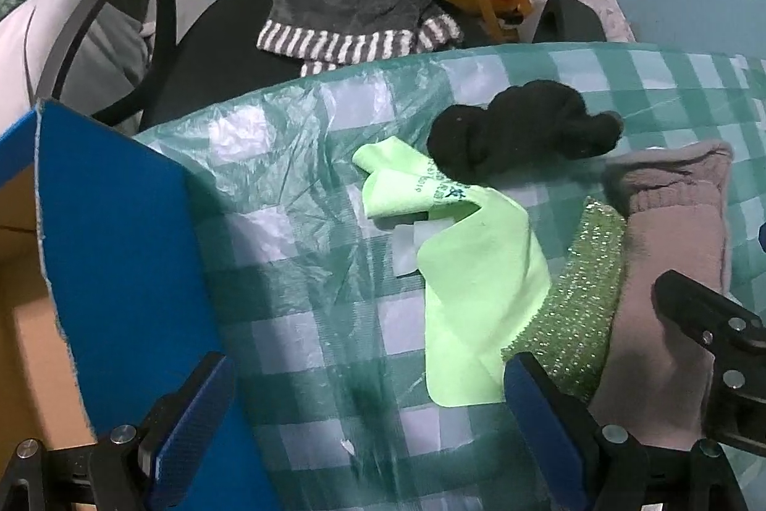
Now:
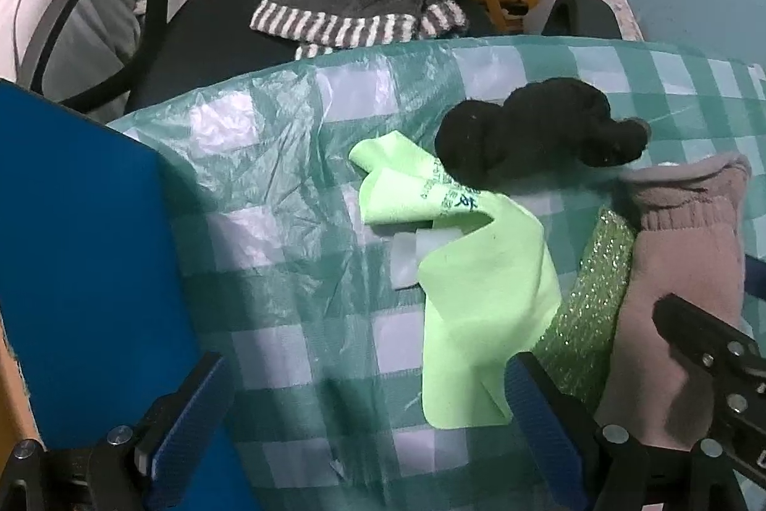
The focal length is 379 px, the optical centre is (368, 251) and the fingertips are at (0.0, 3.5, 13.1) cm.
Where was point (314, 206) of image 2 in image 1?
[322, 205]
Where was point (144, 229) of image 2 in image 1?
[171, 229]
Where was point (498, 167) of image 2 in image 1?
[484, 163]
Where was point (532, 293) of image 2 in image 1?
[521, 274]
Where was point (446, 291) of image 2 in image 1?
[442, 275]
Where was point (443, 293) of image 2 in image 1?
[440, 277]
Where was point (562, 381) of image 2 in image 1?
[557, 359]
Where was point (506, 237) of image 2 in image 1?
[493, 224]
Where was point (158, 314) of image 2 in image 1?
[184, 304]
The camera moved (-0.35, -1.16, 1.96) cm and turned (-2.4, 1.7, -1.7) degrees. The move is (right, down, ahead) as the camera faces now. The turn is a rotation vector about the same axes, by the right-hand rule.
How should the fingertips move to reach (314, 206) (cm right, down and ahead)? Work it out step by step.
Same point in image 1: (322, 205)
Lens distortion: small
With the camera's turn undone = (322, 205) rotated by (2.4, -1.7, 1.7) degrees = (312, 187)
Shift in y = 187 - 206 = -19 px
Pixels from centre = 187 - 251 = -64 px
Depth = (focal length · move down - pixels from centre · move ahead) / shift = (379 · (-1.16) - (-64) · 1.96) / (-19) = (-439.64 - (-125.44)) / (-19) = -314.2 / (-19) = 16.5 cm
Right of the camera = (x - centre x) · depth / focal length = (314 - 368) · 16.5 / 379 = -2.4 cm
Down from the camera = (y - centre y) · depth / focal length = (206 - 251) · 16.5 / 379 = -2.0 cm
Offset = (right, down, depth) - fingertips = (-2.4, -2.0, 16.5) - (0.0, 3.5, 13.1) = (-2.4, -5.5, 3.4) cm
Between the fingers? no
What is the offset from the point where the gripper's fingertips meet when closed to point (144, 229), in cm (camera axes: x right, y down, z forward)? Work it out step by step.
Same point in image 1: (171, 229)
Lens distortion: noticeable, but triangulation still works here
With the camera's turn undone = (171, 229) rotated by (2.4, -1.7, 1.7) degrees = (157, 206)
Shift in y = 206 - 229 = -23 px
Pixels from centre = 206 - 251 = -45 px
Depth = (focal length · move down - pixels from centre · move ahead) / shift = (379 · (-1.16) - (-45) · 1.96) / (-23) = (-439.64 - (-88.2)) / (-23) = -351.44 / (-23) = 15.3 cm
Right of the camera ≈ -10.3 cm
Down from the camera ≈ -1.0 cm
Offset = (right, down, depth) - fingertips = (-10.3, -1.0, 15.3) - (0.0, 3.5, 13.1) = (-10.3, -4.5, 2.2) cm
Between the fingers? no
